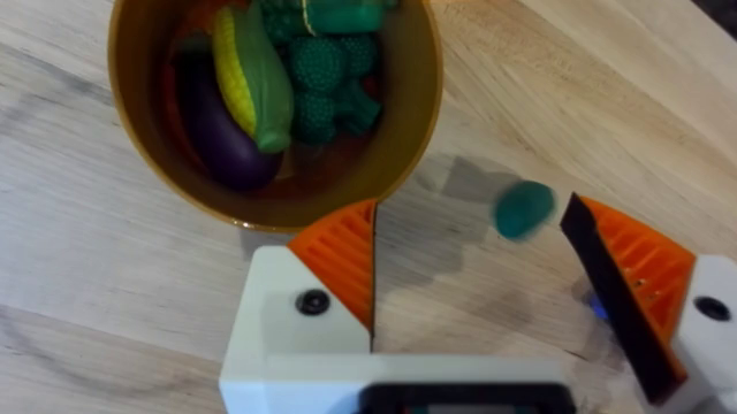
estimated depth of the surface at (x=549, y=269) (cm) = 34.7
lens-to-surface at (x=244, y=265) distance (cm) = 27.4
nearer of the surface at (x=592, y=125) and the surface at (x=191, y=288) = surface at (x=191, y=288)
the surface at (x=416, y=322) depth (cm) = 31.4
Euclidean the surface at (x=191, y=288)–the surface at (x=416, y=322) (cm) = 16.0
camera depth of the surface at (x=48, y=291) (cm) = 24.2
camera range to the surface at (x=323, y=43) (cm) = 22.4
